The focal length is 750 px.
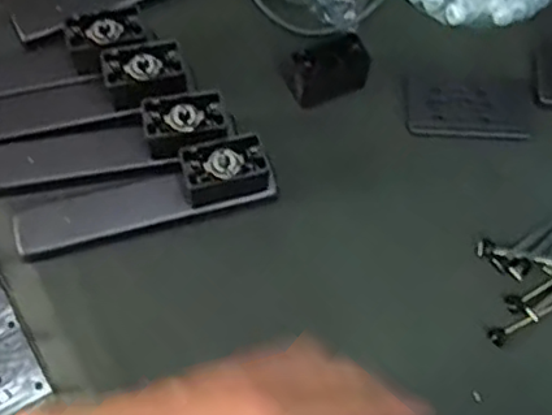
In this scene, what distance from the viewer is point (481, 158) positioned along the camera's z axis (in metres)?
0.512

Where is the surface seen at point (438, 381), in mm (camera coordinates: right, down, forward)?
(98, 104, 451)

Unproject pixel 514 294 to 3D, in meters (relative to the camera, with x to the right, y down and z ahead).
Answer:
(0.151, 0.055, 0.471)

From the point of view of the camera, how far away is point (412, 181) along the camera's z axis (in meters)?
0.506

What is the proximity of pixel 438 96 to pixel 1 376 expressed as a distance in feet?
1.146

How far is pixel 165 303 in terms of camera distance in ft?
1.571

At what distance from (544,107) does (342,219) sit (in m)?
0.171

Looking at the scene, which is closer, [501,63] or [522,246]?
[522,246]

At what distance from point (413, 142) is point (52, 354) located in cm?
27.6

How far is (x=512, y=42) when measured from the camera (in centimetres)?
56.0

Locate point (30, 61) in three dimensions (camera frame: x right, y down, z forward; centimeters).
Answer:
(-17.3, -10.3, 52.7)

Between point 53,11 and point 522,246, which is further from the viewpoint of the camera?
point 53,11

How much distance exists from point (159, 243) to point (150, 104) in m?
0.089

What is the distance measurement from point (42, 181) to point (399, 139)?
243 millimetres

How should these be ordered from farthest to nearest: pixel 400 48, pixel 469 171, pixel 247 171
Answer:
pixel 400 48 > pixel 469 171 > pixel 247 171

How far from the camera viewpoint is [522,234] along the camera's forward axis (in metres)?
0.490

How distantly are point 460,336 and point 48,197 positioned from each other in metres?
0.274

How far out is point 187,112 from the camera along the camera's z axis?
478mm

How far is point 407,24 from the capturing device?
0.568 m

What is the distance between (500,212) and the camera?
494mm

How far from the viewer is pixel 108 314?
18.65 inches

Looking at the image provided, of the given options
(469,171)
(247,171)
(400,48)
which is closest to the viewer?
(247,171)
